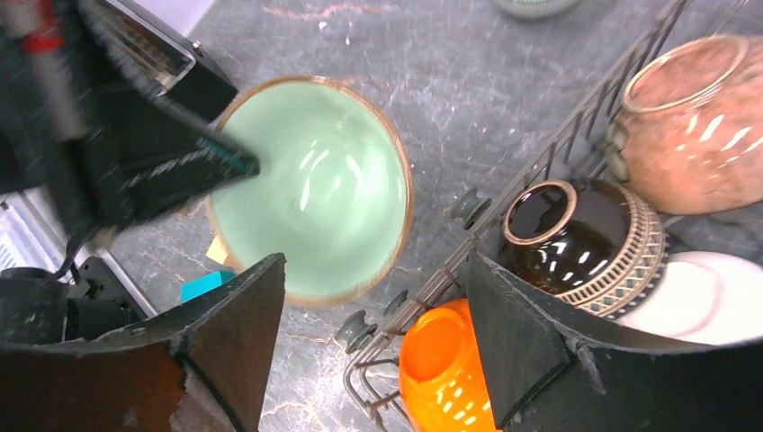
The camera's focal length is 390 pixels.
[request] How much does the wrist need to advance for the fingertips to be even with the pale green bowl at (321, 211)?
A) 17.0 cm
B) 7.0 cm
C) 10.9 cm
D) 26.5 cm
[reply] B) 7.0 cm
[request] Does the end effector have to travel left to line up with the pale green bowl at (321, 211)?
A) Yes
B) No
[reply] A) Yes
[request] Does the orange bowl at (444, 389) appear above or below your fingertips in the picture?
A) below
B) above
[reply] A) below
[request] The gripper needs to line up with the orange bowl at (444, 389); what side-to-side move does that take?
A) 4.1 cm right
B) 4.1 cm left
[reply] A) 4.1 cm right
